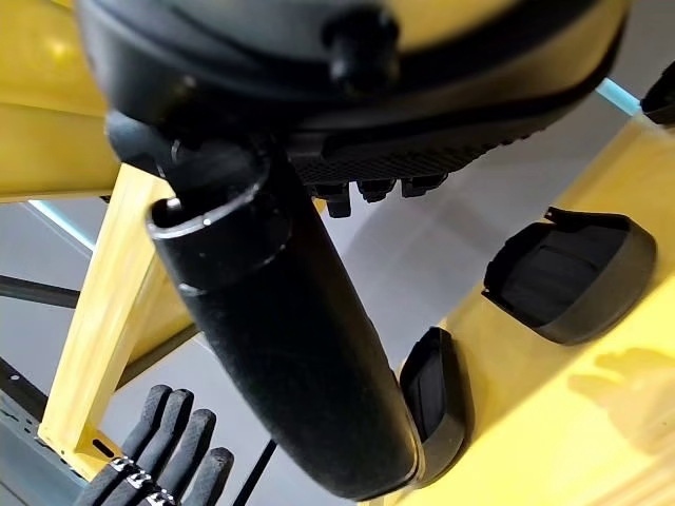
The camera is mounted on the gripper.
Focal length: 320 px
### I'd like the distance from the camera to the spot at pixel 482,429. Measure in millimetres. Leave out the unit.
339

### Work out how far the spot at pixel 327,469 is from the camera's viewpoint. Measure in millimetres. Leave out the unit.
74

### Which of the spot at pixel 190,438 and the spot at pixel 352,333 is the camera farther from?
spot at pixel 190,438

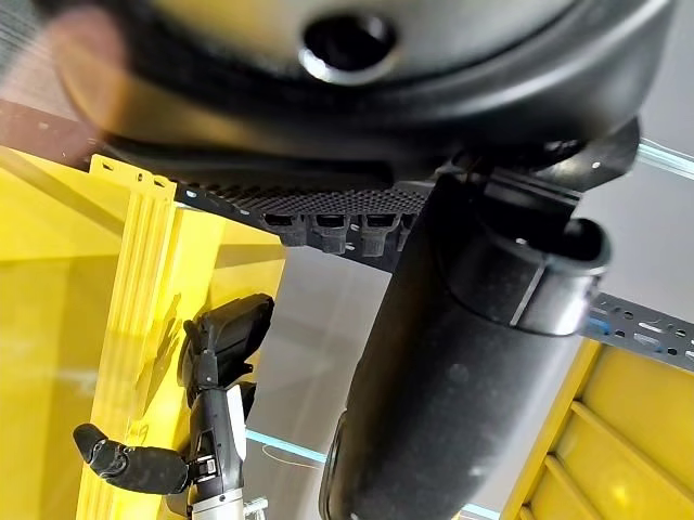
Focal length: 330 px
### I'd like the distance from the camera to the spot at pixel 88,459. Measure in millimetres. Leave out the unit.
327

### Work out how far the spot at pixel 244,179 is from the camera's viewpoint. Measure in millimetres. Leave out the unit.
61

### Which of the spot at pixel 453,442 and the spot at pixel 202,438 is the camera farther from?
spot at pixel 202,438

